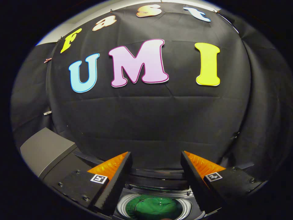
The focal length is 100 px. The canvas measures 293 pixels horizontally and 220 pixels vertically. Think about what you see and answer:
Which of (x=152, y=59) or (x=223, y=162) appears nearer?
(x=152, y=59)

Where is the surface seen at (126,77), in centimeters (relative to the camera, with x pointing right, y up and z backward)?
(-12.4, 22.3, -56.9)

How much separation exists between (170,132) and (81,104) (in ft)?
2.414

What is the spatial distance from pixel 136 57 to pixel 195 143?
31.33 inches

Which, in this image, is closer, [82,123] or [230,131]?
[230,131]

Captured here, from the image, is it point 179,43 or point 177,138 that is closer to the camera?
point 179,43

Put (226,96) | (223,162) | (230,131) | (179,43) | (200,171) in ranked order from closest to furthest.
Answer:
(200,171) → (179,43) → (226,96) → (230,131) → (223,162)

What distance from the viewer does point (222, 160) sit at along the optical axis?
69.9cm

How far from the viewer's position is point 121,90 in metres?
0.605

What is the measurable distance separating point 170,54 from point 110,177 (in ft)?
1.983

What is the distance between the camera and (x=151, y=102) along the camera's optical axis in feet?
1.953

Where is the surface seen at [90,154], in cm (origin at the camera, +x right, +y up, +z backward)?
(-68.9, -59.3, -94.3)

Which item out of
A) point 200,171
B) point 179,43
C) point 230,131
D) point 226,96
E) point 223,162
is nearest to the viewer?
point 200,171

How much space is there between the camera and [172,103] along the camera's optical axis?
0.574 metres

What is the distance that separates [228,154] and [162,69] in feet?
3.468

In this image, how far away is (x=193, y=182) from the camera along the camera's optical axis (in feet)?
0.216

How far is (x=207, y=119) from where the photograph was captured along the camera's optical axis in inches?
22.62

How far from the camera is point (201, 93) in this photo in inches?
20.50

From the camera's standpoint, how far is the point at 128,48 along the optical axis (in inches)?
19.40

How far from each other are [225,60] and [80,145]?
63.13 inches

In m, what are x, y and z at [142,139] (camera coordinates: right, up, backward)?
(-0.032, -0.250, -0.714)

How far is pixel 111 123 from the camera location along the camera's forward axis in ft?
2.312

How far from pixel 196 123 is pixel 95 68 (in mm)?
811
